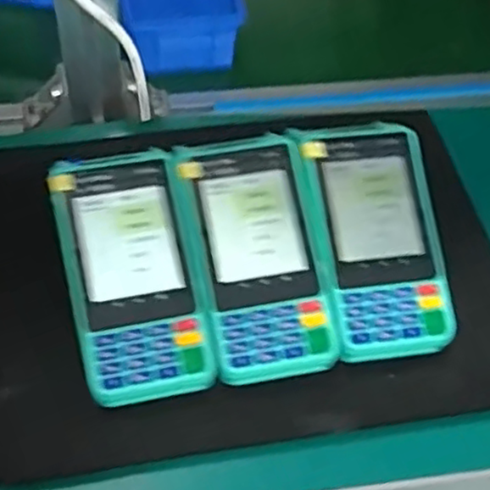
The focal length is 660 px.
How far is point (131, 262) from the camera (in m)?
0.392
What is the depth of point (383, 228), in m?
0.402
